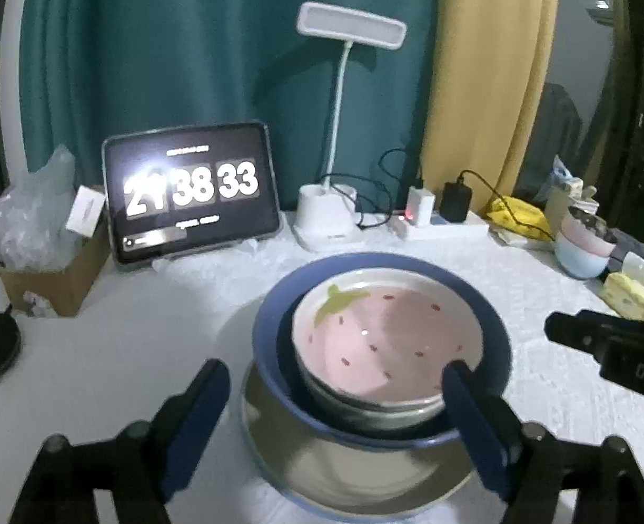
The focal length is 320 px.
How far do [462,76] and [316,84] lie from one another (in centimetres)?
24.1

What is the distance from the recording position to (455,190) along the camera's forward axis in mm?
517

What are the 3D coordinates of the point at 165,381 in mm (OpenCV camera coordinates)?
(-142, 105, 252)

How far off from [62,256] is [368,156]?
477mm

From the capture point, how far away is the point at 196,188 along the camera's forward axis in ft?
1.36

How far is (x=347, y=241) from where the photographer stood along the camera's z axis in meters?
0.49

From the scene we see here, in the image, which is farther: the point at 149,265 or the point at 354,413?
the point at 149,265

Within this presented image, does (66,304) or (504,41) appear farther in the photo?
(504,41)

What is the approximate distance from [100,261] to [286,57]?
0.40m

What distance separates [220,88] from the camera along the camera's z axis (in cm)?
43.0

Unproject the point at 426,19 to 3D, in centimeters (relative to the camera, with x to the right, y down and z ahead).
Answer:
(16.9, -41.2, 41.0)

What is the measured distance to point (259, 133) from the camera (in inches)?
17.99

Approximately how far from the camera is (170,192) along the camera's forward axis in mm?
395

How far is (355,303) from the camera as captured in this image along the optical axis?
245mm

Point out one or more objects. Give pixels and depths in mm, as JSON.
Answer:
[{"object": "pink strawberry-pattern bowl", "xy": [388, 336], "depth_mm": 245}, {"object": "blue bowl", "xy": [272, 341], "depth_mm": 193}, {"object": "tablet clock", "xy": [193, 193], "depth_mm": 411}]

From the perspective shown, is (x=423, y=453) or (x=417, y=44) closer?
(x=423, y=453)

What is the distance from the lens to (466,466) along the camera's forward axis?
6.77 inches

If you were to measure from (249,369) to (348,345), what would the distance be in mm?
80
